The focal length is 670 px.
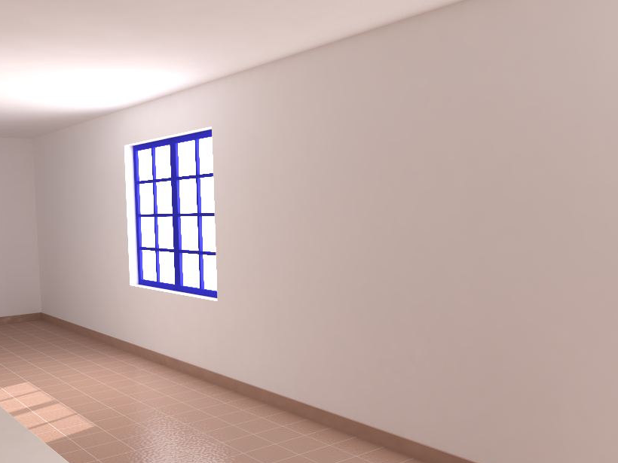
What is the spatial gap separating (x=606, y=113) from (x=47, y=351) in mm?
5996

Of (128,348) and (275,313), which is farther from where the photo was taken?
(128,348)

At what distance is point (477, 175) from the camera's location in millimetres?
3455

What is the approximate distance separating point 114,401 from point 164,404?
423 mm

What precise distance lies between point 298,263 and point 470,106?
170 centimetres

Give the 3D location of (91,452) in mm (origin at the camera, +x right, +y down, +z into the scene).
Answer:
(-1329, 1355, 4003)

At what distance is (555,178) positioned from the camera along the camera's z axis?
3.13 meters

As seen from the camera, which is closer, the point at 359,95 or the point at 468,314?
the point at 468,314

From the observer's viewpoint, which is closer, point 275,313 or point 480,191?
point 480,191

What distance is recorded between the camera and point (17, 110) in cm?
656

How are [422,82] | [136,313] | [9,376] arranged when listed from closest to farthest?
[422,82] → [9,376] → [136,313]

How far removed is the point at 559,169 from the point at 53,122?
6.03 m

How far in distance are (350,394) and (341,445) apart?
0.34 m

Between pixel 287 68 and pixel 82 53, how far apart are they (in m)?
1.35

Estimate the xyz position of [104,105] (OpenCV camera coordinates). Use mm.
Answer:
(-1982, -1218, 6448)

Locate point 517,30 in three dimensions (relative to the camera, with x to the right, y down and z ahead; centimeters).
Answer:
(99, -96, 325)

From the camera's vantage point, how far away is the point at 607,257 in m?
2.95

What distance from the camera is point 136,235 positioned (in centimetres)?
685

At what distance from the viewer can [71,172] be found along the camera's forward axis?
796 centimetres

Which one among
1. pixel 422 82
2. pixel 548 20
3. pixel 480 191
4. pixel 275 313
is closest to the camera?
pixel 548 20

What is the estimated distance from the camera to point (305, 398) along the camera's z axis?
15.2 feet

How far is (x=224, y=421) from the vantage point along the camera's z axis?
14.9 ft

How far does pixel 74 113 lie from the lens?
6.87 meters
